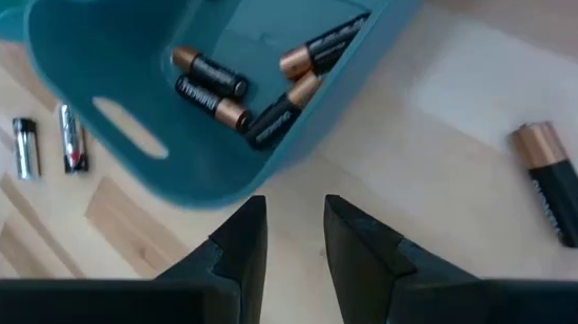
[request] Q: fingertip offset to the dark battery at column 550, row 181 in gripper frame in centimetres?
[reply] 10.0 to the right, 0.1 up, 2.1 forward
